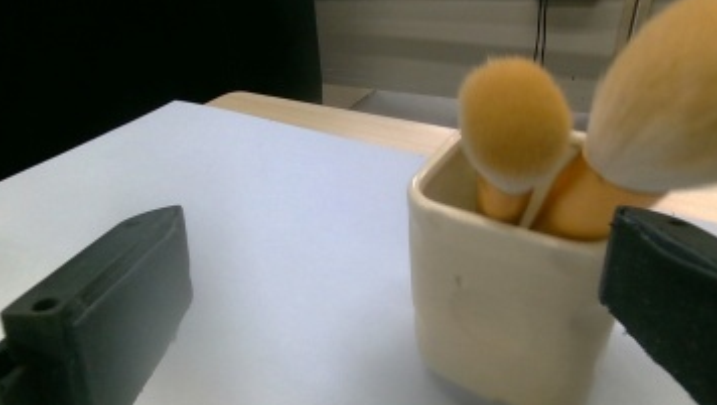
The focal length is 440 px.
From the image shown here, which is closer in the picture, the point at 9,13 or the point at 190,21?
the point at 9,13

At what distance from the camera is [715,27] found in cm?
9.1

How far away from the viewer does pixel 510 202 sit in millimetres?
146

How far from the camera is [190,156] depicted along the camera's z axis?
0.467 metres

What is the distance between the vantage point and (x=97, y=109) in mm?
1080

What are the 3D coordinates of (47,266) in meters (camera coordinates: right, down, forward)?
(-0.241, 0.050, 0.336)

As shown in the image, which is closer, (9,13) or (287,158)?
(287,158)

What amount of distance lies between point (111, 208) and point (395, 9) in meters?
1.331

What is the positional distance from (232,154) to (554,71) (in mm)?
1187

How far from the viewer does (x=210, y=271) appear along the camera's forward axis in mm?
313

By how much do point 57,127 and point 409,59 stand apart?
1106 mm

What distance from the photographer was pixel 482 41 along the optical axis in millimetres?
1391

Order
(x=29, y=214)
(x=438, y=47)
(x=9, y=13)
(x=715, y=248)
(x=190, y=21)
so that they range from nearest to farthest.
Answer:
(x=715, y=248) < (x=29, y=214) < (x=9, y=13) < (x=190, y=21) < (x=438, y=47)

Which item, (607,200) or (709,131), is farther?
(607,200)

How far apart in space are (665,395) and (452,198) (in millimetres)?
135

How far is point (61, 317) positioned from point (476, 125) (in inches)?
3.93

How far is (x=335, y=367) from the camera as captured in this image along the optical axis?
0.238 metres

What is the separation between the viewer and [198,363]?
24.9cm

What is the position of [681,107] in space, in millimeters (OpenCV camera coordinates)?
(72, -21, 96)

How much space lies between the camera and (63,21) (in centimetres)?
98.2

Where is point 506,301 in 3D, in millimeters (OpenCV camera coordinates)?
(55, 37, 164)

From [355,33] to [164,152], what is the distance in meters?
1.297

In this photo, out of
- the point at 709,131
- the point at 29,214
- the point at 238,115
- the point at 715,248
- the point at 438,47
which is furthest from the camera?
the point at 438,47
